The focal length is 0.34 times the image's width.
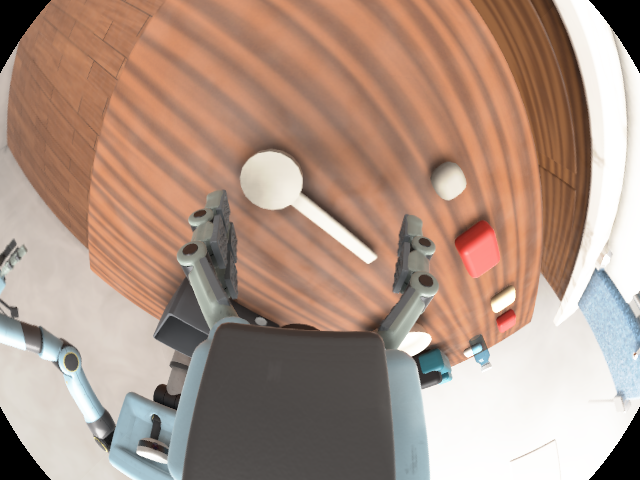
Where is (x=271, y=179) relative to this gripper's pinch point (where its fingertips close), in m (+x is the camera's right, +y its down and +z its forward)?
(-0.031, -0.028, -0.002)

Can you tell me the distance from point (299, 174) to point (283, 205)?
2.8 cm

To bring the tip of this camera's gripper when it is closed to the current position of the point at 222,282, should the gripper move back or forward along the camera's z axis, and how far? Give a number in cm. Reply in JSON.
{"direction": "back", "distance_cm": 3.6}

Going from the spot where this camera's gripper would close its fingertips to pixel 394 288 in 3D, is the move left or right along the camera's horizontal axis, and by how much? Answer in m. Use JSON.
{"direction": "right", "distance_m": 0.042}

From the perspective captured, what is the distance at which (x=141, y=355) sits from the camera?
1311mm

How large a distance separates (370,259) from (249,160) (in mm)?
134

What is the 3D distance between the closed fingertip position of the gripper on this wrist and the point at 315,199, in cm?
3.2

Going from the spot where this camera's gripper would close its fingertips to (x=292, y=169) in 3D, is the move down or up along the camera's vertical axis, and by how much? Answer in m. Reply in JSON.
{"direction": "up", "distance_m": 0.034}

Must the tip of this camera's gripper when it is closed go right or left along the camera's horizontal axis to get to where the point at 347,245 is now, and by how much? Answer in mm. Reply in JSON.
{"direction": "right", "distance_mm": 26}

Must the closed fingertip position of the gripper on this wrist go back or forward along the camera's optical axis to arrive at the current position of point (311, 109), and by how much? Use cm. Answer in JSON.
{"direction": "back", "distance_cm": 1.8}

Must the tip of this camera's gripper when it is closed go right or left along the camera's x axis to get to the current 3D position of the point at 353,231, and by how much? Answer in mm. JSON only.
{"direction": "right", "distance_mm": 32}

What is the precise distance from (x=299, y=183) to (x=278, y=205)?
2.4 centimetres

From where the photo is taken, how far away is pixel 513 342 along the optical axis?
686mm

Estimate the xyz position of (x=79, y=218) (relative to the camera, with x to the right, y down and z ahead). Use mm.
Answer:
(-2161, -193, 1075)

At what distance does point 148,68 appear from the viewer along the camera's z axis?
0.300 ft

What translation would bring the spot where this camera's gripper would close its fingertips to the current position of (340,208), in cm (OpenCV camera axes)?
(1.9, -1.2, 3.1)

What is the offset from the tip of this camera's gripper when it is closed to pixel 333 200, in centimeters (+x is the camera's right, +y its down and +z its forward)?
(1.3, -1.8, 2.6)

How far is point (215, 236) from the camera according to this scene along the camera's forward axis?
0.093 metres

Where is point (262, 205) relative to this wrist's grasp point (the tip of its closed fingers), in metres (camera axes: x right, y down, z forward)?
(-0.041, -0.013, 0.014)

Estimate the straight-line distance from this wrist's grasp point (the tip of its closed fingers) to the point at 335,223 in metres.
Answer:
0.032
